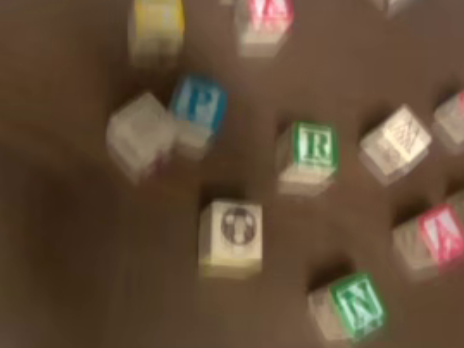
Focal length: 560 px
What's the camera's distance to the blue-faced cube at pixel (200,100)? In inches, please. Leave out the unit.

13.3

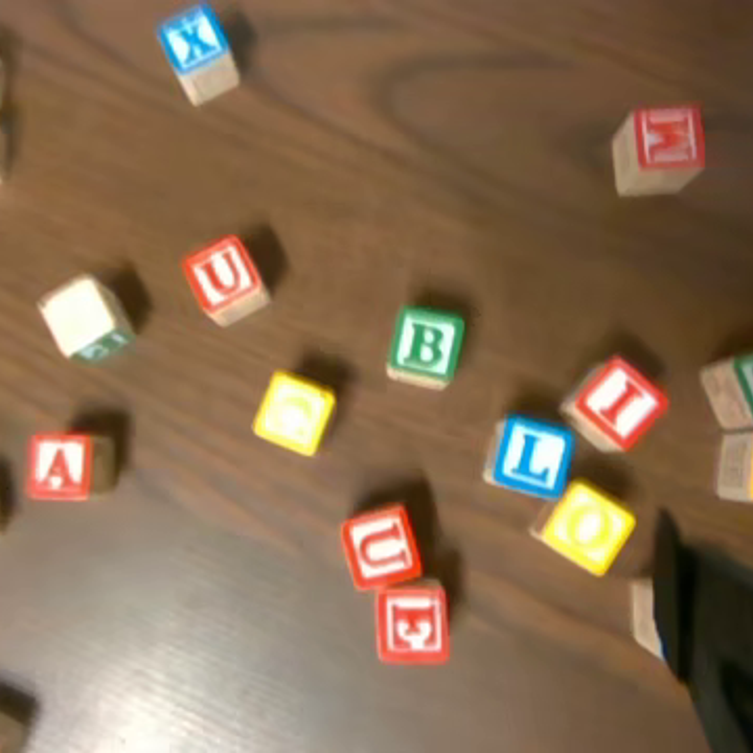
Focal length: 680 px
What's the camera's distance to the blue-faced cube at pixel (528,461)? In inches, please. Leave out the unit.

11.7

